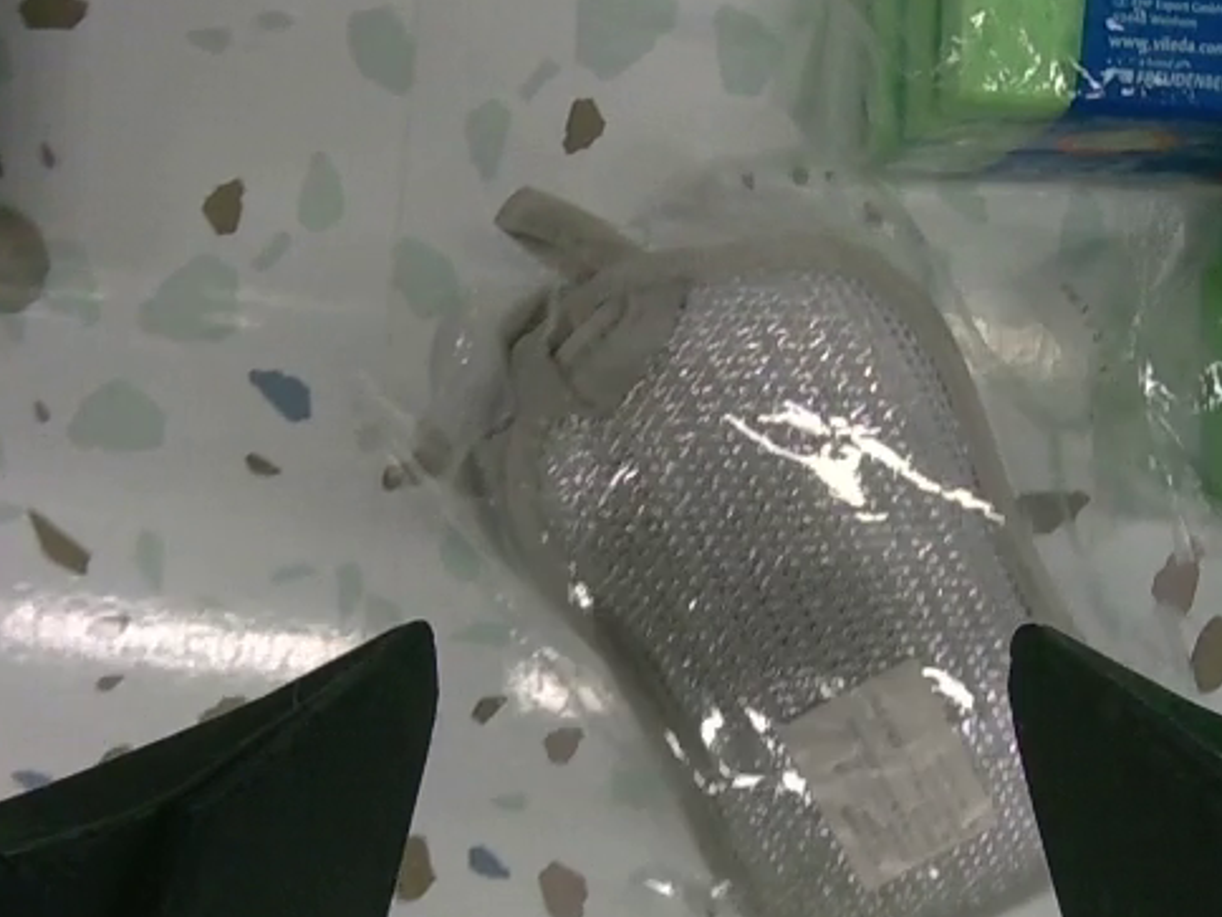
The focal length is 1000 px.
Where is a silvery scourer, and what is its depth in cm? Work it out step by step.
Position in the image: (836, 746)
Opposite edges: (590, 634), (987, 436)
Size in the image = √((987 − 590)² + (634 − 436)²) = 444 px
True size ≈ 8.4 cm
Depth = focal length × true size ÷ size in the image = 1000 × 8.4 ÷ 444 = 18.9 cm
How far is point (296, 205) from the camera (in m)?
0.221
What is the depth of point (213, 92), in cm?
21.6
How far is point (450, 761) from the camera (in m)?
0.247
